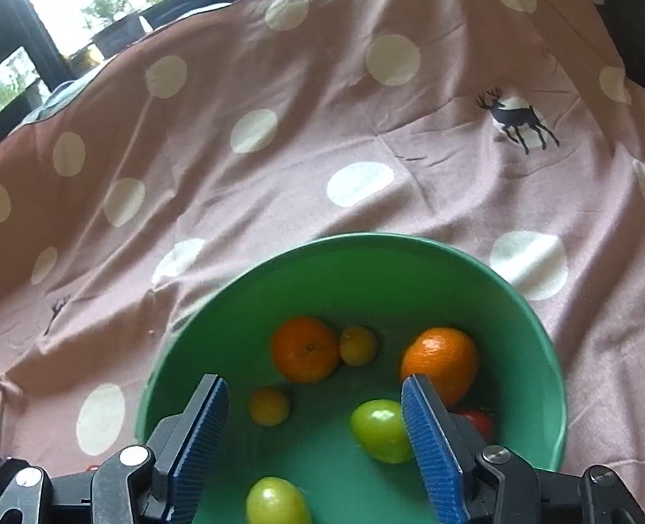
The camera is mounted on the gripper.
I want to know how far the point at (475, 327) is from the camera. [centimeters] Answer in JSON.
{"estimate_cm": 19.9}
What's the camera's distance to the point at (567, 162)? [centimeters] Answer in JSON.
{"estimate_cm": 32.4}
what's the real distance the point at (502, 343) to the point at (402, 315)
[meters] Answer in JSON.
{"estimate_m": 0.071}
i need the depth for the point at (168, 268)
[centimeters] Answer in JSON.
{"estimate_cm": 37.4}
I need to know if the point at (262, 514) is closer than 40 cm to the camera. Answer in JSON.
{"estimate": true}
